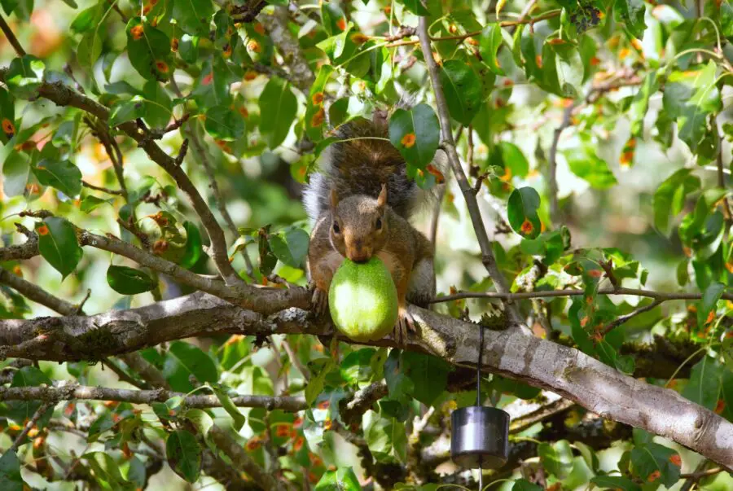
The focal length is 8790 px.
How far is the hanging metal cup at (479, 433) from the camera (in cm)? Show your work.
Endpoints: (483, 405), (483, 468)
Real size ~ 5.9 cm
Apparent size = 468 - 405 = 63 px
Depth = focal length * real size / apparent size = 8790 * 5.9 / 63 = 823.2 cm
